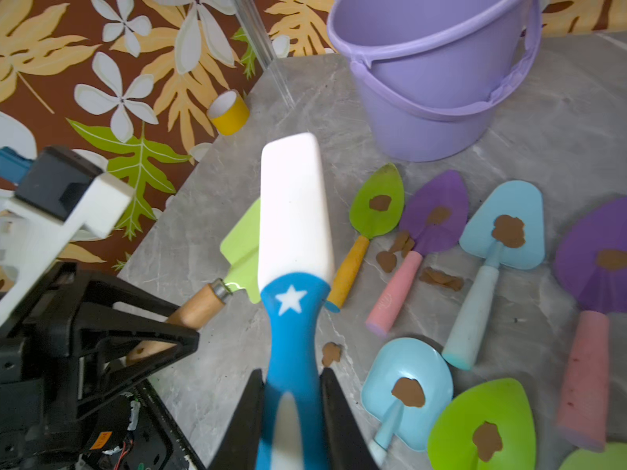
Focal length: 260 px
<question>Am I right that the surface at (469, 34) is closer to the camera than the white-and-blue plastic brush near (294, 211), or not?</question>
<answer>no</answer>
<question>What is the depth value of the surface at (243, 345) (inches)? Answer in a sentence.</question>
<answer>The surface at (243, 345) lies at roughly 14.3 inches from the camera.</answer>
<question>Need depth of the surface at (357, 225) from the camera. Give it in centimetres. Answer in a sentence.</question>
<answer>From the lens, the surface at (357, 225) is about 38.4 centimetres away.</answer>
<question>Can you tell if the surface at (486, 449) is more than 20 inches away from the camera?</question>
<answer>no</answer>
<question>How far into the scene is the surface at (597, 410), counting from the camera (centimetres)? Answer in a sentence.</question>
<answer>The camera sees the surface at (597, 410) at a depth of 21.2 centimetres.</answer>
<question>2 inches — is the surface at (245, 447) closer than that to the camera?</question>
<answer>no</answer>
